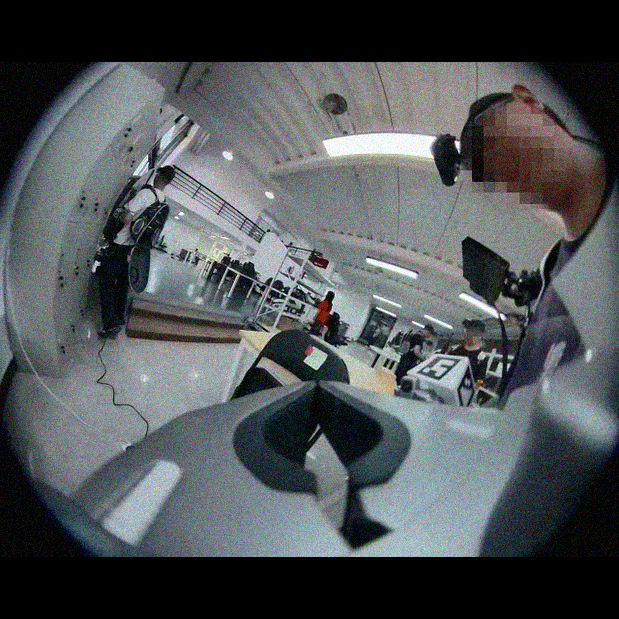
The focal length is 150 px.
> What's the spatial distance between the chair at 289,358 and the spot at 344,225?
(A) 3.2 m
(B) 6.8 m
A
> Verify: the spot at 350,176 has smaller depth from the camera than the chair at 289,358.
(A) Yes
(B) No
B
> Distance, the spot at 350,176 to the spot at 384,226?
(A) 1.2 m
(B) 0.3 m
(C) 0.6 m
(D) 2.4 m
A
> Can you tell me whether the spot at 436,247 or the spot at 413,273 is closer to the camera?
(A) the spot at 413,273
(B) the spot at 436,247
B
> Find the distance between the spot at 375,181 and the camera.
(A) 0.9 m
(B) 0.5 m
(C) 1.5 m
C
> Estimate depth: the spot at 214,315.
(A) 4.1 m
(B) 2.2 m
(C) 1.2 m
B
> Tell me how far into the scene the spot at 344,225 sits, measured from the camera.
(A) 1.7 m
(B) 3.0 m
B
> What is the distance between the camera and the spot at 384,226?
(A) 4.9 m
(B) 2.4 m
B
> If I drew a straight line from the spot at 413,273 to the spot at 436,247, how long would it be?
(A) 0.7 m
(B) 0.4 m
A
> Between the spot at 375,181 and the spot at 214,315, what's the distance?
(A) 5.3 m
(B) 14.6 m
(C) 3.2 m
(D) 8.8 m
C
